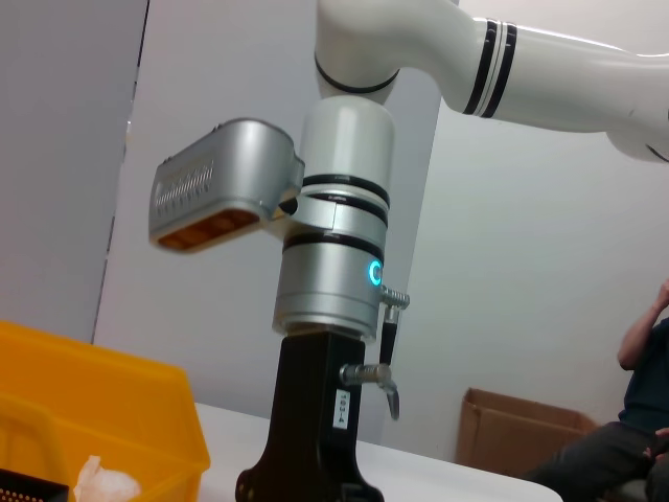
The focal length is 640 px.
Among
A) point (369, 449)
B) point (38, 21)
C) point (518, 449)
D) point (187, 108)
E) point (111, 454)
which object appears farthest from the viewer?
point (518, 449)

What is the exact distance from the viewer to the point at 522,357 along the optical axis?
2.848 m

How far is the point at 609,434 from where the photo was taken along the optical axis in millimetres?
1925

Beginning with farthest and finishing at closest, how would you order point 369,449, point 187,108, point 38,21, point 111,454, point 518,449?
point 518,449 → point 187,108 → point 369,449 → point 38,21 → point 111,454

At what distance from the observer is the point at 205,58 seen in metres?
0.855

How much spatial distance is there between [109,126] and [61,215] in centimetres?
14.2

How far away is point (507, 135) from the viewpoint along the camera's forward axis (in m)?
2.665

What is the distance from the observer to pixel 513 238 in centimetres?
275.1

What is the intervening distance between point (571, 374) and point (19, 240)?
2.647m

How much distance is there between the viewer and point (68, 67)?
2.302 ft

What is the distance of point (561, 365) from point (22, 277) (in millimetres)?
2595

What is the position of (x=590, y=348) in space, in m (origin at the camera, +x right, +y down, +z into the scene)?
(1.157, 0.417, 2.833)

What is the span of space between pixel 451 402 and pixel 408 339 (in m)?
0.345

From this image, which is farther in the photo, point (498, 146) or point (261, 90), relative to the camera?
point (498, 146)

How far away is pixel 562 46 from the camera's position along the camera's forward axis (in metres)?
0.439

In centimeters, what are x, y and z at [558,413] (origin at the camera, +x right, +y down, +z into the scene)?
(101.5, 70.0, 282.3)

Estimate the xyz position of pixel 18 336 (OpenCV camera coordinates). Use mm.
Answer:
(-249, 66, 518)

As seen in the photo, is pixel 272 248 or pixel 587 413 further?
pixel 587 413

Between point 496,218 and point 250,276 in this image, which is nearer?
point 250,276

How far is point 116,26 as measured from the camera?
2.572 feet

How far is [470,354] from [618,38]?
4.620 ft

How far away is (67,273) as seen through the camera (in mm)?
775

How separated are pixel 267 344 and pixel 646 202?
235.6 centimetres
